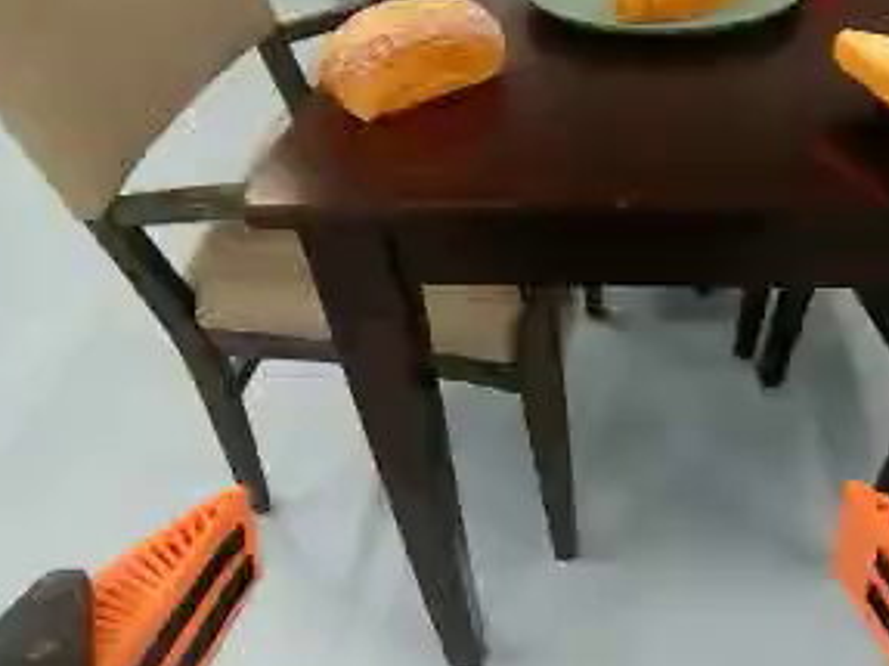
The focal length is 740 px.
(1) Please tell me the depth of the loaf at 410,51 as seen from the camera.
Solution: That's 49.6 cm.
